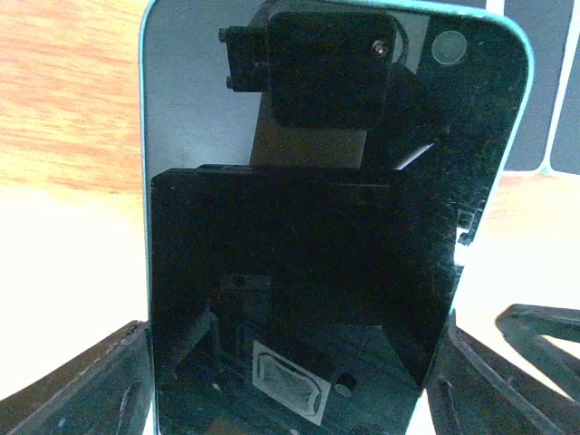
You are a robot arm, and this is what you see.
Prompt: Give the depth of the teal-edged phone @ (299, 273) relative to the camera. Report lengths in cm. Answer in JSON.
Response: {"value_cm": 8.0}

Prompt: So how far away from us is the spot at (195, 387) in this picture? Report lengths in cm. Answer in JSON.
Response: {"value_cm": 9.3}

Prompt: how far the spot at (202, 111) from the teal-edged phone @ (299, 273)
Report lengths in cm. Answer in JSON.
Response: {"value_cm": 4.0}

